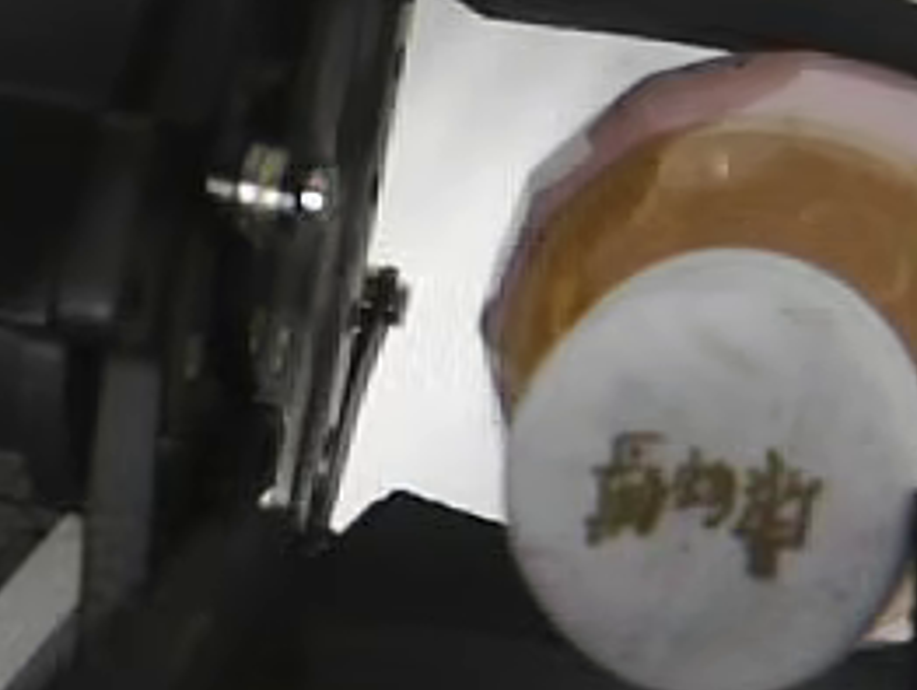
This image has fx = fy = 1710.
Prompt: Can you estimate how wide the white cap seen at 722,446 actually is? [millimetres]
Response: 32 millimetres

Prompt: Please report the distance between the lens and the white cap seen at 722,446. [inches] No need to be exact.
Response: 5 inches

